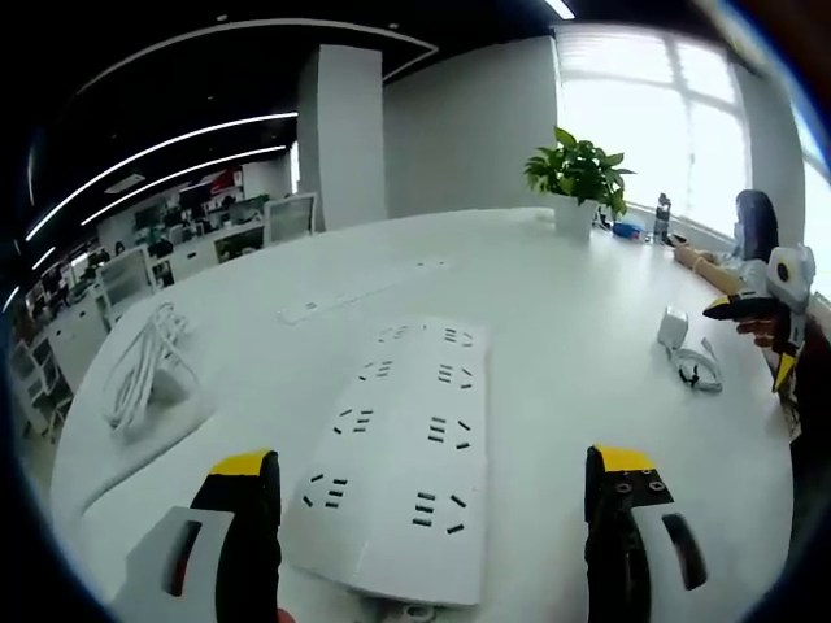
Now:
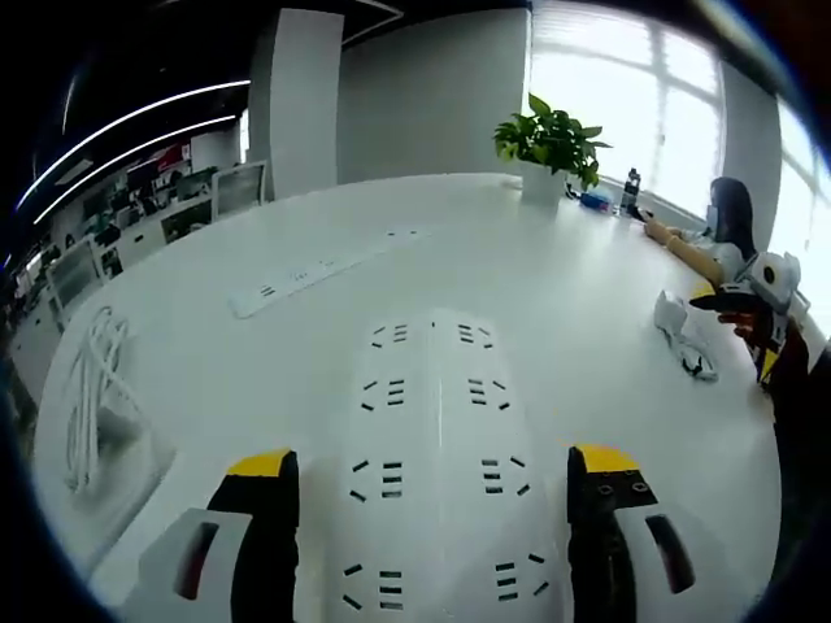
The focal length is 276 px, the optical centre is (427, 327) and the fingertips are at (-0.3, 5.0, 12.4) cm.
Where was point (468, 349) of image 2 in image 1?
[448, 346]
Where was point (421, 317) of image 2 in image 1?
[419, 321]
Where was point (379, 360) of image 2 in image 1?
[378, 350]
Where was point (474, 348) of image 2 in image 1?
[454, 346]
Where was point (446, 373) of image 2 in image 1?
[423, 359]
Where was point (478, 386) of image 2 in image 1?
[447, 369]
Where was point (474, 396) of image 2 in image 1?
[441, 375]
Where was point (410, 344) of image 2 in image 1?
[404, 340]
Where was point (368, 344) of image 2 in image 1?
[375, 340]
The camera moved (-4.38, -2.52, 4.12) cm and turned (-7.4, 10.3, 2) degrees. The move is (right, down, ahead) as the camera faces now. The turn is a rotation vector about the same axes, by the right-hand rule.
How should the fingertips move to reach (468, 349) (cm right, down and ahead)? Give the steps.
Same point in image 1: (448, 346)
Lens distortion: small
Corrected for the turn = (448, 346) rotated by (7.4, -10.3, -2) degrees = (398, 310)
Shift in x = 398 - 468 = -70 px
Pixels from centre = 398 - 427 = -29 px
Depth = (focal length * move right - pixels from centre * move ahead) / shift = (276 * (-4.38) - (-29) * 4.12) / (-70) = (-1208.88 - (-119.48)) / (-70) = -1089.4 / (-70) = 15.6 cm
Right of the camera = (x - centre x) * depth / focal length = (468 - 427) * 15.6 / 276 = 2.3 cm
Down from the camera = (y - centre y) * depth / focal length = (349 - 327) * 15.6 / 276 = 1.2 cm
From the fingertips = (right, down, depth) - fingertips = (2.3, 1.2, 15.6) - (-0.3, 5.0, 12.4) = (2.6, -3.8, 3.2) cm
Between the fingers? no
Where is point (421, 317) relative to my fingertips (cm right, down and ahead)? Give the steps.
Same point in image 1: (419, 321)
Lens distortion: small
Corrected for the turn = (419, 321) rotated by (7.4, -10.3, -2) degrees = (367, 286)
Shift in x = 367 - 421 = -54 px
Pixels from centre = 367 - 427 = -60 px
Depth = (focal length * move right - pixels from centre * move ahead) / shift = (276 * (-4.38) - (-60) * 4.12) / (-54) = (-1208.88 - (-247.2)) / (-54) = -961.68 / (-54) = 17.8 cm
Right of the camera = (x - centre x) * depth / focal length = (421 - 427) * 17.8 / 276 = -0.4 cm
Down from the camera = (y - centre y) * depth / focal length = (317 - 327) * 17.8 / 276 = -0.6 cm
From the fingertips = (right, down, depth) - fingertips = (-0.4, -0.6, 17.8) - (-0.3, 5.0, 12.4) = (-0.1, -5.6, 5.4) cm
Between the fingers? no
